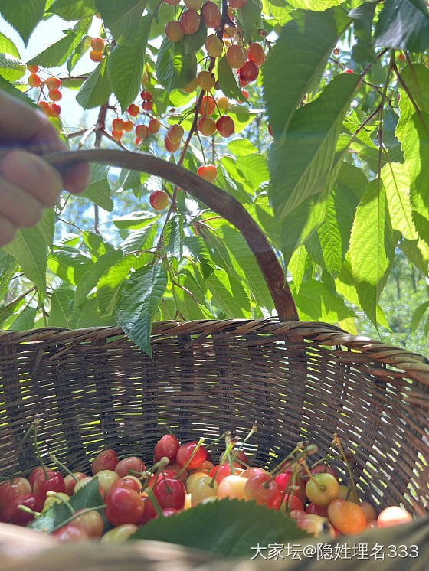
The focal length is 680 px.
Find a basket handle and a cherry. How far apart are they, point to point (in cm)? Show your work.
Basket handle: pixel (204, 197), depth: about 37.9 cm
Cherry: pixel (123, 506), depth: about 35.9 cm
Difference in the image plane: about 17.2 cm
Depth difference = 37.9 - 35.9 = 2.0 cm
Distance = sqrt(difference in the image plane^2 + depth difference^2) = sqrt(17.2^2 + 2.0^2) = 17.3 cm
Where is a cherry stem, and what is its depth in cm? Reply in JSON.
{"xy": [20, 448], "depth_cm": 43.4}
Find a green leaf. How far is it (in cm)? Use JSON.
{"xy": [224, 528], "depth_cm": 28.1}
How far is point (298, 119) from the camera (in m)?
0.310
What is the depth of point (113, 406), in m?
0.481
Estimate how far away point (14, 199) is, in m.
0.332
